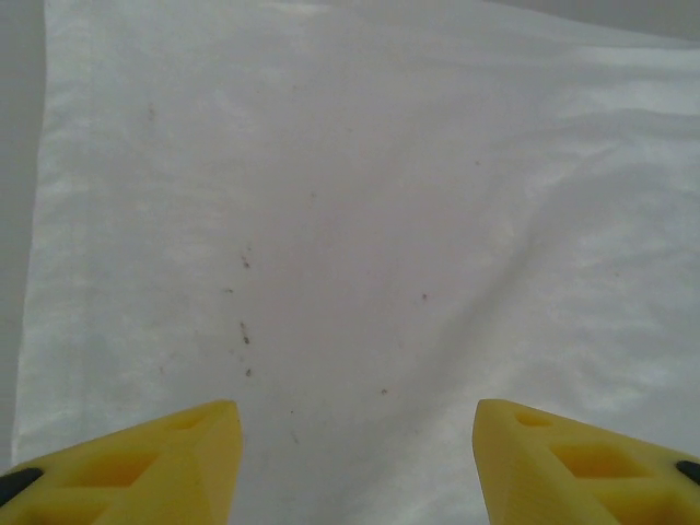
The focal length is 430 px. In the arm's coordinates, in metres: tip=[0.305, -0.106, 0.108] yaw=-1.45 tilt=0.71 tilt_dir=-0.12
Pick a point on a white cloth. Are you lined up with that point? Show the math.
White cloth: pixel (353, 219)
Going straight down, the gripper lands at: (315, 395)
Offset right in the image ~ 0.017 m
Offset up in the image ~ 0.076 m
Image right, in the arm's axes = (cos(yaw), sin(yaw)) = (cos(-1.45), sin(-1.45)) = (0.121, -0.993)
Image up, in the arm's axes = (-sin(yaw), cos(yaw)) = (0.993, 0.121)
Move = offset right * image right + offset up * image up = 0.017 * (0.121, -0.993) + 0.076 * (0.993, 0.121) = (0.078, -0.008) m
Target = tip + move = (0.305, -0.106) + (0.078, -0.008) = (0.383, -0.114) m
Distance to move = sqrt(0.078**2 + (-0.008)**2) = 0.078 m
Lined up (within 0.02 m)? 0.078 >= 0.02, so no
